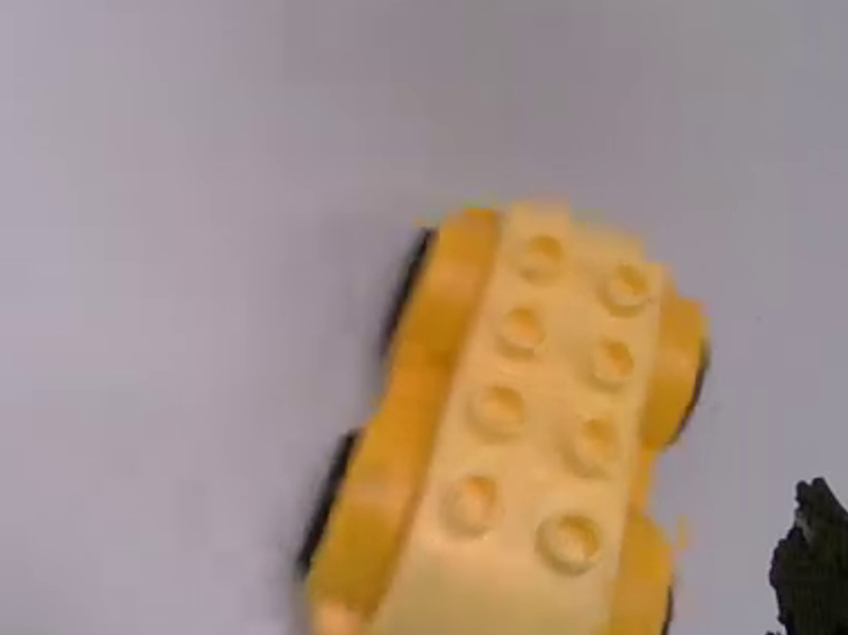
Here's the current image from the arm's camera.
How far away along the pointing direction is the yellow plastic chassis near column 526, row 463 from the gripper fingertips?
~0.040 m
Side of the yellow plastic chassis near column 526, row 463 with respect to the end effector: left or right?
Right
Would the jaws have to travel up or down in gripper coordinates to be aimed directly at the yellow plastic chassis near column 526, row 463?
Down
